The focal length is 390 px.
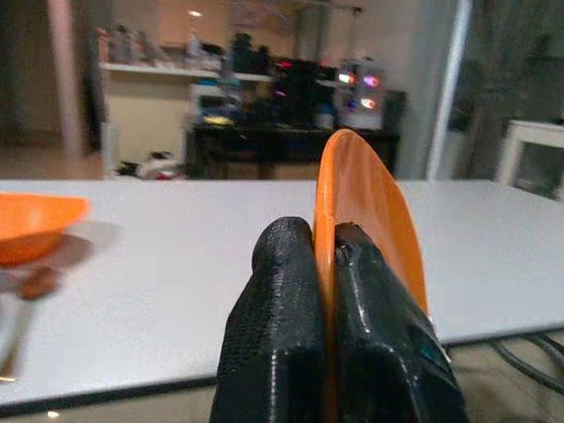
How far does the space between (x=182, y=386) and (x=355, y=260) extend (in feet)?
1.045

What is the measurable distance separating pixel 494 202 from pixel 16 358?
3.219 ft

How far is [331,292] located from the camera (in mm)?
71

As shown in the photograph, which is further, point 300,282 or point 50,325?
point 50,325

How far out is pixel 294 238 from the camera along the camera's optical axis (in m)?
0.079

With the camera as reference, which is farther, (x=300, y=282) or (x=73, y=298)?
(x=73, y=298)

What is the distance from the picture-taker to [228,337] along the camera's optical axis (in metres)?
0.067

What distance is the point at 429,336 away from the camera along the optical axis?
64 mm

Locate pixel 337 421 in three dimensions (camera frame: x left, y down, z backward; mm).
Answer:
(-9, 34, -64)

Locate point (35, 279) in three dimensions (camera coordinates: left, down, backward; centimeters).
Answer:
(28.6, 7.9, -45.3)

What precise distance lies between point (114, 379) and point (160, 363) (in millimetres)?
40

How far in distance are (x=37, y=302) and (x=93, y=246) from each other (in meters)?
0.146

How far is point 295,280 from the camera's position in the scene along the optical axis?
0.068 metres

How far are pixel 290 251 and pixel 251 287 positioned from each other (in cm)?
1.0

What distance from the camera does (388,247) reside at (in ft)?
0.641

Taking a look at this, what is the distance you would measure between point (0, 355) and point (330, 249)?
395 millimetres

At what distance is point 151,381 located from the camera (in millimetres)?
335

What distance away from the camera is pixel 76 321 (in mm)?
401

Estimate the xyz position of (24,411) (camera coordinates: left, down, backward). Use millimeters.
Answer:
(200, 155, -304)

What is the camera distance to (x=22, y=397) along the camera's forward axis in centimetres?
30.9

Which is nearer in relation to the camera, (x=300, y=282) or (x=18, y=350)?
(x=300, y=282)
